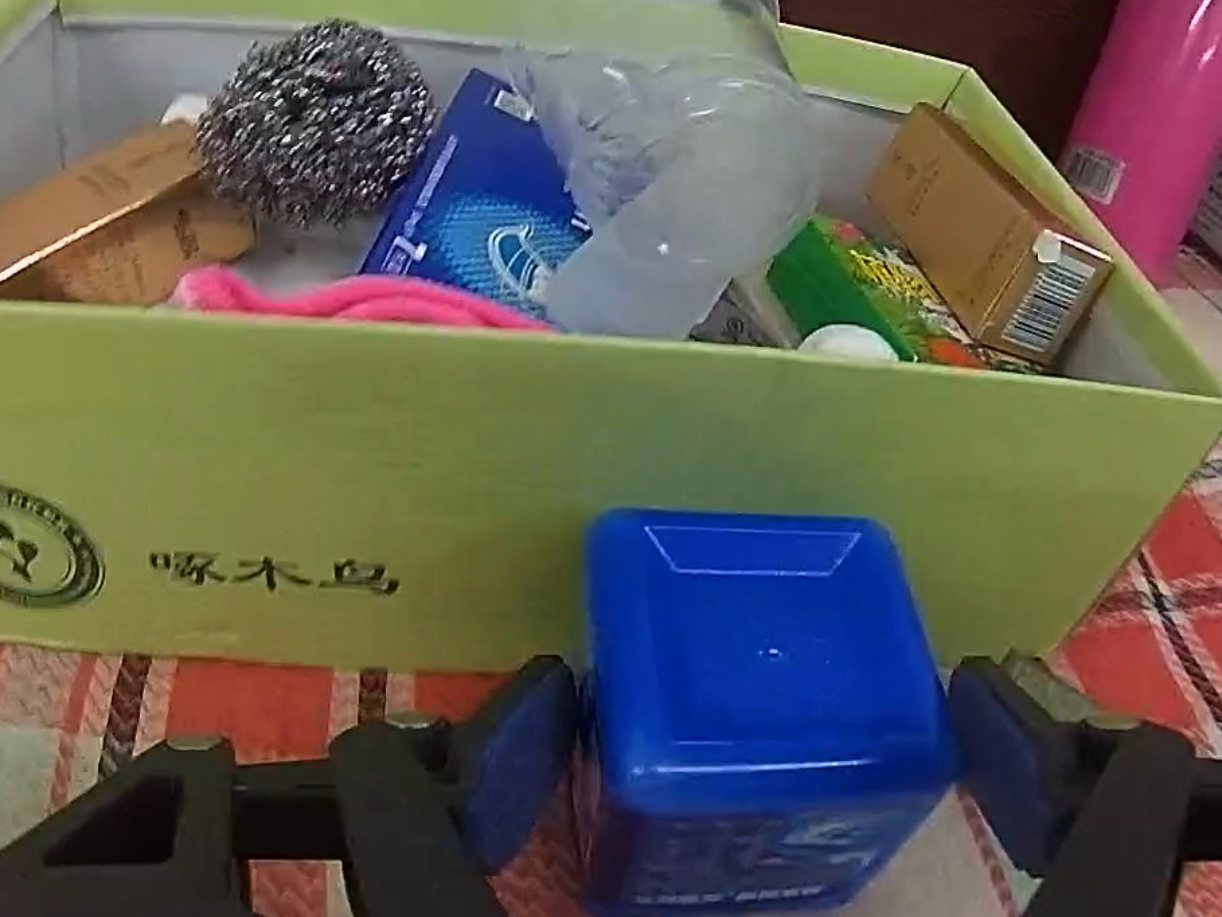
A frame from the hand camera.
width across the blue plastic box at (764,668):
5.1 cm.
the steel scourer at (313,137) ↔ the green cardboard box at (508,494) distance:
8.0 cm.
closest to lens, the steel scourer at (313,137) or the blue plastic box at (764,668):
The blue plastic box.
